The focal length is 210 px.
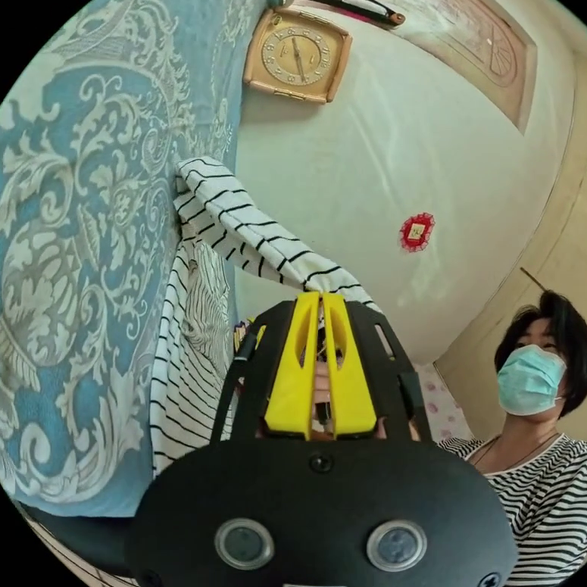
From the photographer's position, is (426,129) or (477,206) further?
(477,206)

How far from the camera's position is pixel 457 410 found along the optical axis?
7.125 ft

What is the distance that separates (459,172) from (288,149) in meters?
1.40

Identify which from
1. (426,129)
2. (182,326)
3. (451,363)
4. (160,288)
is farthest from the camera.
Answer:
(451,363)

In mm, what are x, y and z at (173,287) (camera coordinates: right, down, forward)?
(-220, -12, 357)

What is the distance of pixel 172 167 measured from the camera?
315mm

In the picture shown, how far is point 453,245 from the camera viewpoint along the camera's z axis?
1738 millimetres

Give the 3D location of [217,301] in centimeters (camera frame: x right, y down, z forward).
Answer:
(-33.4, 3.1, 91.0)

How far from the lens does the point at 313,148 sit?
108.5cm

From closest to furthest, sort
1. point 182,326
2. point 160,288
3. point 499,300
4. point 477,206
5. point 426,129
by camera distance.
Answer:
point 160,288, point 182,326, point 426,129, point 477,206, point 499,300

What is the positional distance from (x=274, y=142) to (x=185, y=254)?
983mm

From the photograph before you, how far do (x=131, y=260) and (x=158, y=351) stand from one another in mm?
144

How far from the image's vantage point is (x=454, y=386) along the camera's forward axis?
3023 millimetres

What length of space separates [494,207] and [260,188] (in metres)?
2.30

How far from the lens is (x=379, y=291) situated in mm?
1967

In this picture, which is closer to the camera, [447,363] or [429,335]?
[429,335]

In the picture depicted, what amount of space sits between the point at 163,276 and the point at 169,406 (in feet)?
0.70

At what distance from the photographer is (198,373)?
490mm

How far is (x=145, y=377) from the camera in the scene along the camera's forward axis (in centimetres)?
23.9

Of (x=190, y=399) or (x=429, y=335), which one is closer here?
(x=190, y=399)

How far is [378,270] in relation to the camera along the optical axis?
5.890 feet

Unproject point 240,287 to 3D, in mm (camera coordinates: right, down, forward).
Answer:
(-421, -50, 1665)

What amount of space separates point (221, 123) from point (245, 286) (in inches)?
47.64
